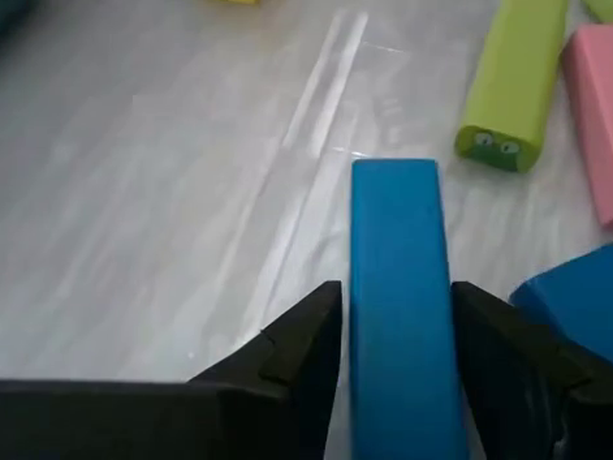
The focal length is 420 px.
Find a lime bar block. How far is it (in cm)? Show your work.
Position in the image: (510, 95)
Edge pixels: (480, 66), (553, 85)
Size in pixels = √((553 − 480)² + (85 − 66)²) = 75 px
Physical size ≈ 2.4 cm
Distance from the camera = focal length × physical size / size in pixels = 420 × 2.4 / 75 = 13.4 cm
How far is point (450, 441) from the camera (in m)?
0.08
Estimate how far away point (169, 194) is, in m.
0.13
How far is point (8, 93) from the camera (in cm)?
14.4
